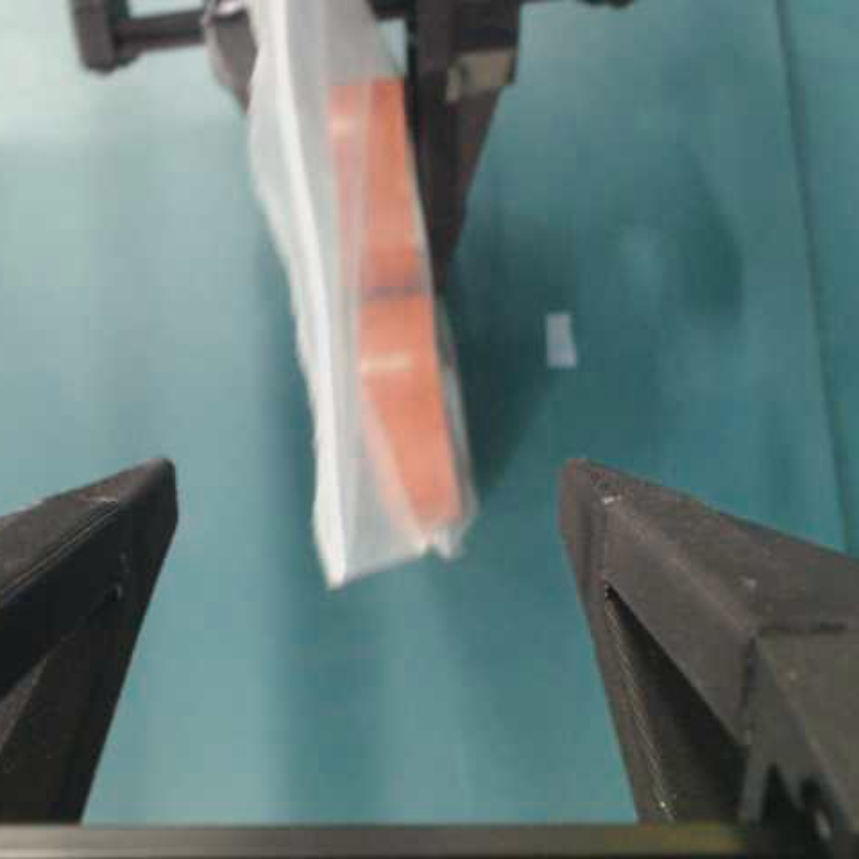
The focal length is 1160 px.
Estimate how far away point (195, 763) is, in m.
0.383
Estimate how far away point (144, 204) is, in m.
0.418
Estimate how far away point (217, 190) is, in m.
0.416
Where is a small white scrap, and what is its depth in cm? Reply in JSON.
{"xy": [561, 342], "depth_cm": 39.7}
